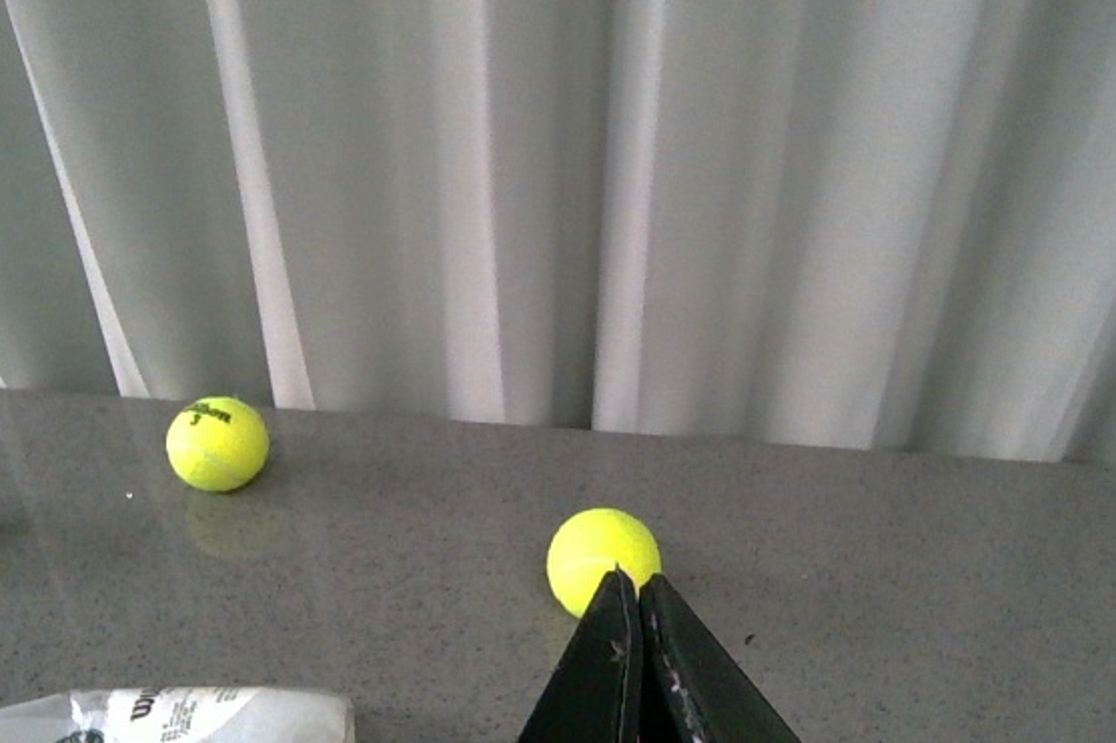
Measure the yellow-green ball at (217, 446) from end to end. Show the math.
Physical size ≈ 6.7 cm
Opposite edges: (217, 397), (217, 491)
Size in the image = 491 - 397 = 94 px
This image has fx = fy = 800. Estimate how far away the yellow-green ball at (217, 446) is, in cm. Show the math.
Distance from the camera = focal length × physical size / size in the image = 800 × 6.7 / 94 = 57.0 cm
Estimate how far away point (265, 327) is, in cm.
64.9
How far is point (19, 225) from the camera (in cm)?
63.4
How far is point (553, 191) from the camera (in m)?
0.587
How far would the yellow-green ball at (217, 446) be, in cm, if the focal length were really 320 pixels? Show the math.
Distance from the camera = focal length × physical size / size in the image = 320 × 6.7 / 94 = 22.8 cm
